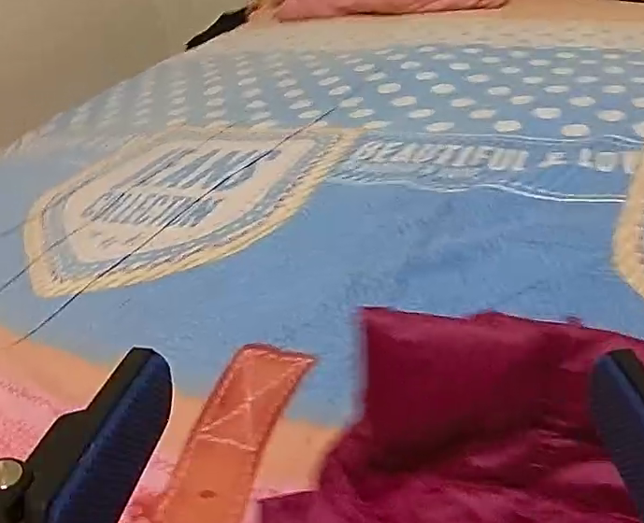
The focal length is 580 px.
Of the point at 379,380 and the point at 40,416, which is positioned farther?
the point at 40,416

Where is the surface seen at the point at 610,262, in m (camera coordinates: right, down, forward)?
(0.197, 0.005, 0.360)

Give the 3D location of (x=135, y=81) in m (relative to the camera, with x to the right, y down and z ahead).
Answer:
(-0.368, -0.337, 1.036)

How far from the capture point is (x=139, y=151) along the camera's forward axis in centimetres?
68.5

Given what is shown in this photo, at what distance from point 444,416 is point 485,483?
0.03 m

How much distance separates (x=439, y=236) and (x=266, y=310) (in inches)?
5.43

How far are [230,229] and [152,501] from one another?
10.27 inches

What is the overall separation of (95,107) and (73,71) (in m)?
1.03

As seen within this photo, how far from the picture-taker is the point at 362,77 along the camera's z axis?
80.5 centimetres

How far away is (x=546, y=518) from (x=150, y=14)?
229.3 centimetres

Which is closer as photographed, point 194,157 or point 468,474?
point 468,474

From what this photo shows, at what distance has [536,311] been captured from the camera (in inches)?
13.39

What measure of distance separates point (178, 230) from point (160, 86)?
0.58 metres

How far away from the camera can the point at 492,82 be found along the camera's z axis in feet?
2.30

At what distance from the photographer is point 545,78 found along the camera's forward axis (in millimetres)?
696

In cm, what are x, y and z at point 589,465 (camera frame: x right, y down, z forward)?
(7.5, 6.1, 14.6)

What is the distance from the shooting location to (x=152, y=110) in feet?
2.74

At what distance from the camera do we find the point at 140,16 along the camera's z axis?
6.578ft

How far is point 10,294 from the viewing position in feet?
1.47

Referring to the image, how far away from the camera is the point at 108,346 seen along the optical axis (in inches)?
14.82

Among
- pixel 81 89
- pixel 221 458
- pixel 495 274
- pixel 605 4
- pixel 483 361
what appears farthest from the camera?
pixel 81 89

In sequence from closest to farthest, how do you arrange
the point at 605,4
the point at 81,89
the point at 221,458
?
the point at 221,458
the point at 605,4
the point at 81,89

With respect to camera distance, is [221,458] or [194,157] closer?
[221,458]
